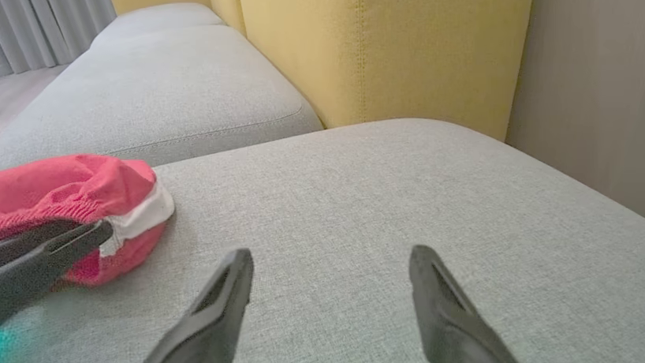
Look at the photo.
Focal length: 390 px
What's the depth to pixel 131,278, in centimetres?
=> 24.2
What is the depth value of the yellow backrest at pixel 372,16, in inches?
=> 21.6
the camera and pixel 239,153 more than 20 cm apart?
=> Yes
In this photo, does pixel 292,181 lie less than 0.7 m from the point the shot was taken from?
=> Yes
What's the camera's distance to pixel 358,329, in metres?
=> 0.199
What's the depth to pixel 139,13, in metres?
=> 2.198
